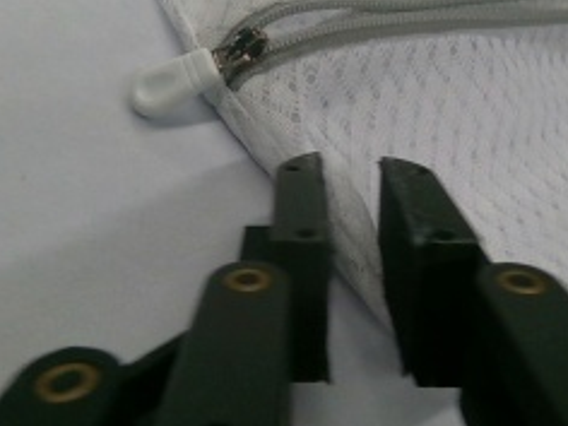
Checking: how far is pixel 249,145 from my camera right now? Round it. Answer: I'd estimate 0.12 m.
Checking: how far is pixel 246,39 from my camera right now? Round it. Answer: I'd estimate 0.12 m.
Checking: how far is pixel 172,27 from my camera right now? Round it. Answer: I'd estimate 0.13 m.
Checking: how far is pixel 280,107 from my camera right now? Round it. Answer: I'd estimate 0.12 m.
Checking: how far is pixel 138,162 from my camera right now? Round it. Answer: I'd estimate 0.13 m.
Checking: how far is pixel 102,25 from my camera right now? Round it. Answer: I'd estimate 0.14 m.
